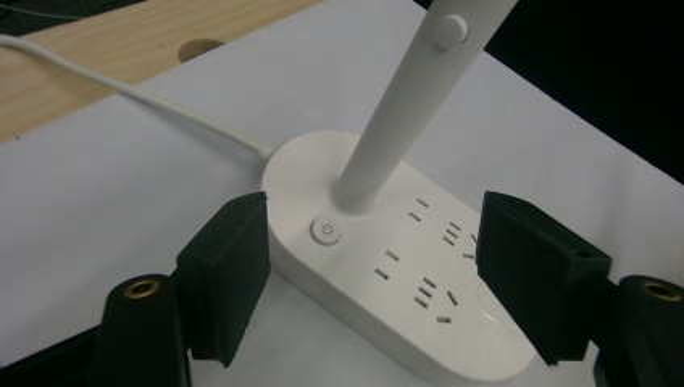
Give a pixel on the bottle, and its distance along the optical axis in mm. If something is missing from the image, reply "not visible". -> not visible
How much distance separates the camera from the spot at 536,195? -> 296 mm
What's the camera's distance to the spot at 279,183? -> 190 mm
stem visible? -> Yes
